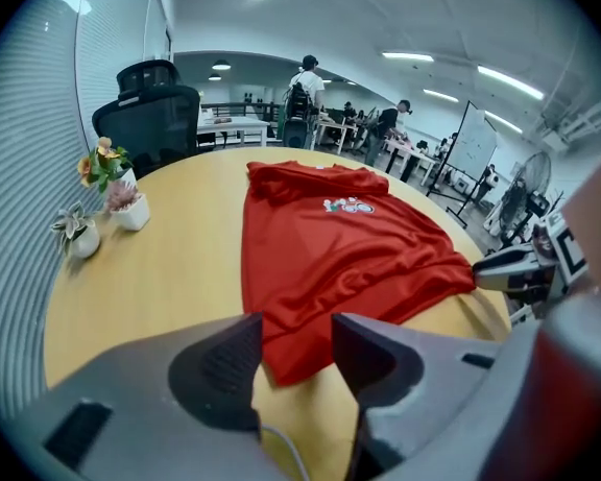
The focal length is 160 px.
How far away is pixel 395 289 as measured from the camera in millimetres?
165

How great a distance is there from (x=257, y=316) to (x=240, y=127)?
1697 millimetres

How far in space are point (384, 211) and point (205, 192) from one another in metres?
0.391

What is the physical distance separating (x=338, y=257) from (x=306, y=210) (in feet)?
0.391

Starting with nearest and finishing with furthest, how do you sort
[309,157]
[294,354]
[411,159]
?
[294,354], [309,157], [411,159]

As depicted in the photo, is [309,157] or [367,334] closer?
[367,334]

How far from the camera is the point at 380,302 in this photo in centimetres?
15.2

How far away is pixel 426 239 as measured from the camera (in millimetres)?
257

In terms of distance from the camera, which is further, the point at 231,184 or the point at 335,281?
the point at 231,184

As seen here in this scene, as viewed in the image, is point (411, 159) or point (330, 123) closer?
point (411, 159)

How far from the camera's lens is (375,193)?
1.166ft

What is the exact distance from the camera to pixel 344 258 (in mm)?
191

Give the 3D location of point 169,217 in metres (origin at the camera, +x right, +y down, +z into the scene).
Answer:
(-0.231, -0.039, 0.229)

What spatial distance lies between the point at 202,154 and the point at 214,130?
3.359 ft

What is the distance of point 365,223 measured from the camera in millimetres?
268

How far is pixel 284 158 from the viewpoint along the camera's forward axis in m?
0.527

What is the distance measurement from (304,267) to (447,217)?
20.46 inches

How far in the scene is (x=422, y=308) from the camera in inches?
6.23

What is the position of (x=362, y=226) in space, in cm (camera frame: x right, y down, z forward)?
(10.8, -2.3, 26.1)

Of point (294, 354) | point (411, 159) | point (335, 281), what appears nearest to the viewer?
point (294, 354)

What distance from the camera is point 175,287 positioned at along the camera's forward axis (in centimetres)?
14.9

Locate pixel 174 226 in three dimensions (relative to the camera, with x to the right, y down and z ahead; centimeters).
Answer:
(-20.4, -2.1, 21.5)

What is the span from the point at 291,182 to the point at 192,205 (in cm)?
19.5
